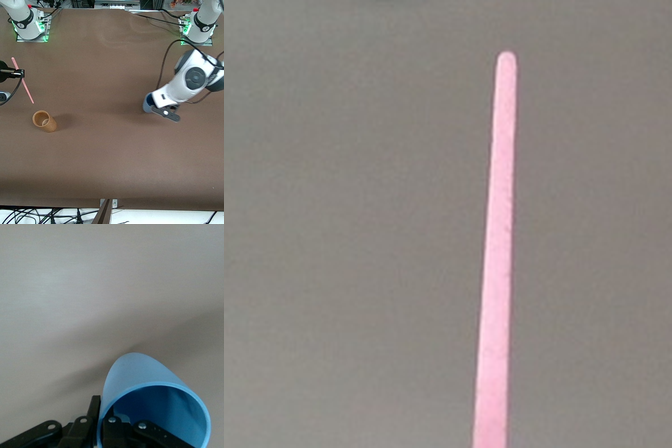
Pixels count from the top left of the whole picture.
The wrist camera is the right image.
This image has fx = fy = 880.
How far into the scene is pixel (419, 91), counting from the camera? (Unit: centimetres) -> 48 cm
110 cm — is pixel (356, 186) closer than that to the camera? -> yes
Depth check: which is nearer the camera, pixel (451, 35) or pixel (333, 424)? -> pixel (451, 35)
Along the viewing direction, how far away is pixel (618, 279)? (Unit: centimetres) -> 51 cm
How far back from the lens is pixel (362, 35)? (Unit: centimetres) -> 47 cm
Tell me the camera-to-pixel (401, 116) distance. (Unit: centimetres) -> 49 cm
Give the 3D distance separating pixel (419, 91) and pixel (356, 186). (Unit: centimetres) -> 7 cm
